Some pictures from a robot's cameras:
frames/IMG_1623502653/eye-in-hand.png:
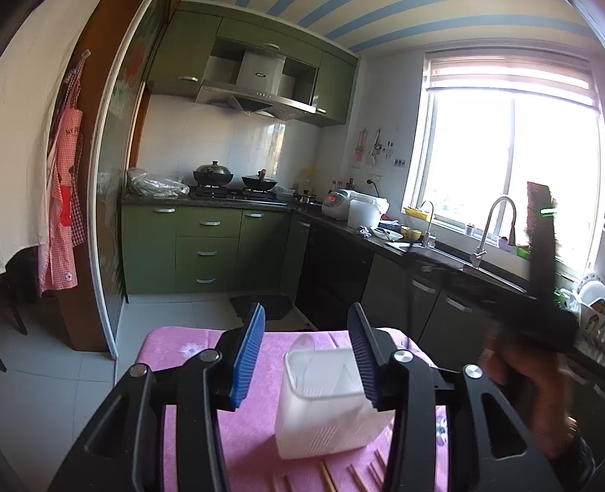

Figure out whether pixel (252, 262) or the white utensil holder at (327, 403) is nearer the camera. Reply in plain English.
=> In this photo, of the white utensil holder at (327, 403) and pixel (252, 262), the one closer to the camera is the white utensil holder at (327, 403).
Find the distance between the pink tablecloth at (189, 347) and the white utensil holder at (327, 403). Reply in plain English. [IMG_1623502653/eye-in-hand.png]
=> Taking depth into account, the pink tablecloth at (189, 347) and the white utensil holder at (327, 403) are 0.32 m apart.
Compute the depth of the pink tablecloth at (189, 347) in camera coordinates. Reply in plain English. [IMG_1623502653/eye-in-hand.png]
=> Looking through the camera, the pink tablecloth at (189, 347) is about 0.39 m away.
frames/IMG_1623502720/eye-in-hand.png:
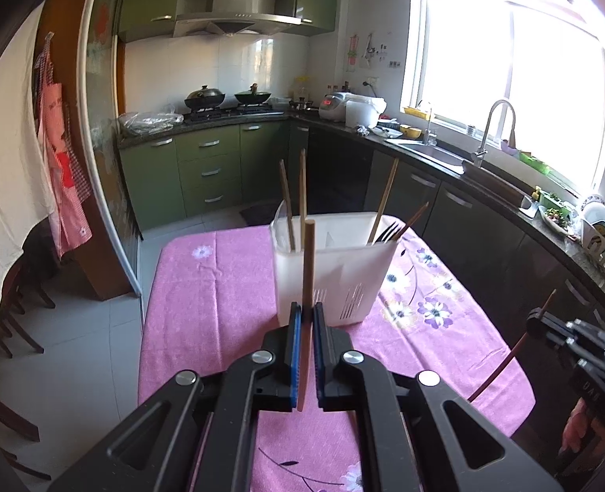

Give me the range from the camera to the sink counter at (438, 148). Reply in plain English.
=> The sink counter at (438, 148) has a depth from the camera of 1.19 m.
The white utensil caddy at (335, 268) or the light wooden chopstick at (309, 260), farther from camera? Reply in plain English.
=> Between the white utensil caddy at (335, 268) and the light wooden chopstick at (309, 260), the one lying at greater depth is the white utensil caddy.
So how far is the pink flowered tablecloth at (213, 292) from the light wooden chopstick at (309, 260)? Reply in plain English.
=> The estimated distance from the light wooden chopstick at (309, 260) to the pink flowered tablecloth at (213, 292) is 0.32 m.
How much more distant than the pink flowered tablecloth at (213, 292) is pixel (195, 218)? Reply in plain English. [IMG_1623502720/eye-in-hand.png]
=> From the camera, pixel (195, 218) is more distant than the pink flowered tablecloth at (213, 292) by 1.42 m.
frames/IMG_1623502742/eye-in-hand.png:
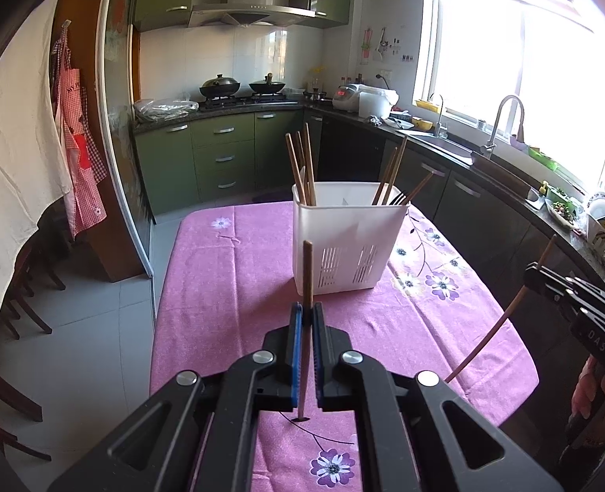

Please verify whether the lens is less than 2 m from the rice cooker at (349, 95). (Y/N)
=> Y.
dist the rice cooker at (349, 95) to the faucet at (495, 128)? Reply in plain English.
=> The estimated distance from the faucet at (495, 128) to the rice cooker at (349, 95) is 0.95 m.
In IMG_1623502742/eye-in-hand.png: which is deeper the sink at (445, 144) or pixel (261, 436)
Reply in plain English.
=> Given the sink at (445, 144) and pixel (261, 436), the farther one from the lens is the sink at (445, 144).
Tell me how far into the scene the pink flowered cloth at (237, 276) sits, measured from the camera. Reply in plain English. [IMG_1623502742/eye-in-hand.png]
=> Relative to the camera, the pink flowered cloth at (237, 276) sits at a depth of 0.39 m.
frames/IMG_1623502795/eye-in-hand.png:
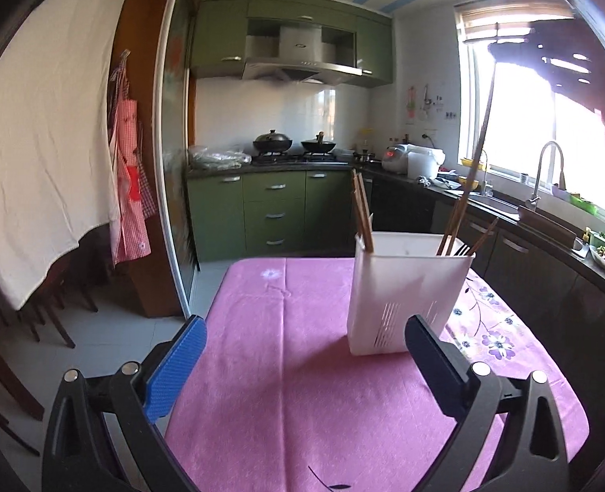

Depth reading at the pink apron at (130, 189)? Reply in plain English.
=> In this image, the depth of the pink apron at (130, 189) is roughly 0.88 m.
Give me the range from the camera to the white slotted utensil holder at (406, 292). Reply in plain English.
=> The distance between the lens and the white slotted utensil holder at (406, 292) is 0.25 m.
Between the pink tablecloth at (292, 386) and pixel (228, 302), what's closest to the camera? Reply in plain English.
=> Between the pink tablecloth at (292, 386) and pixel (228, 302), the one closer to the camera is the pink tablecloth at (292, 386).
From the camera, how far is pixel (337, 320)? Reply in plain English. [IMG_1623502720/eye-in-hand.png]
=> Along the camera's viewing axis, pixel (337, 320) is 0.33 m out.
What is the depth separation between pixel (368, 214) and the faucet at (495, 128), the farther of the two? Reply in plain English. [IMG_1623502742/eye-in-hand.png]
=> Depth-wise, the faucet at (495, 128) exceeds pixel (368, 214) by 0.57 m.
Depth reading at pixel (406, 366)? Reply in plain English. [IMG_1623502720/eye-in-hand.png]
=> The camera is separated from pixel (406, 366) by 0.29 m.
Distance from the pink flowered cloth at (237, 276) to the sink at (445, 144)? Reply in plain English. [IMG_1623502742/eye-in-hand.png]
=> The segment joining the sink at (445, 144) and the pink flowered cloth at (237, 276) has a length of 1.39 m.
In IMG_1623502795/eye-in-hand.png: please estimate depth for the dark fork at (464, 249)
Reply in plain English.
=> The distance between the lens and the dark fork at (464, 249) is 0.25 m.
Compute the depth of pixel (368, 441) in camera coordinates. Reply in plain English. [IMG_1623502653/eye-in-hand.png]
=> Pixel (368, 441) has a depth from the camera of 0.24 m.
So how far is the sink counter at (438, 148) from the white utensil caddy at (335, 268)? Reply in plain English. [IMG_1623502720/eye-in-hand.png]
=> As the crow flies, the sink counter at (438, 148) to the white utensil caddy at (335, 268) is 1.35 m.
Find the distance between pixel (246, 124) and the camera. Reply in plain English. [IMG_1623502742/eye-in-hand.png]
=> The photo places pixel (246, 124) at a depth of 1.58 m.
